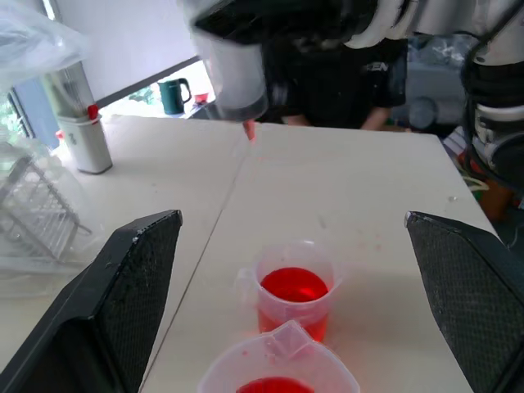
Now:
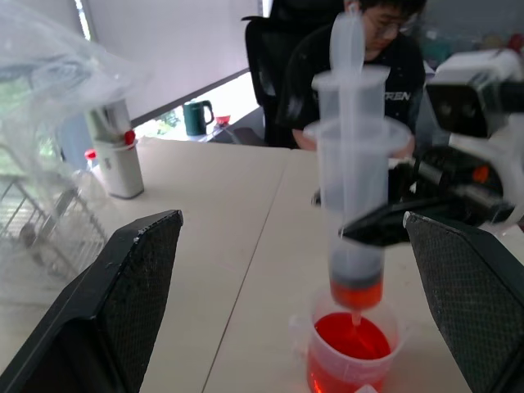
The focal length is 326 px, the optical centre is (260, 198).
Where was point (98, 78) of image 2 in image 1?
[42, 45]
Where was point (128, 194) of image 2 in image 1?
[95, 169]
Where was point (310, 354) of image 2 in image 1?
[258, 306]
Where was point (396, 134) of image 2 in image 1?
moved
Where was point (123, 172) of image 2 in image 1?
[89, 147]
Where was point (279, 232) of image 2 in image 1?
[244, 200]
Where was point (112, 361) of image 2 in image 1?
on the gripper
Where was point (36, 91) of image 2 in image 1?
out of view
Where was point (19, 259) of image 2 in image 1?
out of view
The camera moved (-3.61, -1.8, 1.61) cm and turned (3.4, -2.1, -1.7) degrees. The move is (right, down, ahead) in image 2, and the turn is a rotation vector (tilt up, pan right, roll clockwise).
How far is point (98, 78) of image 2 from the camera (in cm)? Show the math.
Same point in image 1: (42, 45)
Lens distortion: small
With the camera's turn undone = (42, 45) rotated by (-3.4, 2.1, 1.7) degrees = (68, 65)
Shift in x = 68 - 98 = -30 px
Pixels from centre = 68 - 260 = -192 px
Depth = (focal length × move right - pixels from centre × move ahead) / shift = (326 × (-3.61) - (-192) × 1.61) / (-30) = (-1176.86 - (-309.12)) / (-30) = -867.74 / (-30) = 28.9 cm
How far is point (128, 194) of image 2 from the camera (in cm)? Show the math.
Same point in image 1: (95, 169)
Lens distortion: small
With the camera's turn undone = (95, 169) rotated by (-3.4, 2.1, 1.7) degrees = (111, 184)
Shift in x = 111 - 128 = -17 px
Pixels from centre = 111 - 260 = -149 px
Depth = (focal length × move right - pixels from centre × move ahead) / shift = (326 × (-3.61) - (-149) × 1.61) / (-17) = (-1176.86 - (-239.89)) / (-17) = -936.97 / (-17) = 55.1 cm
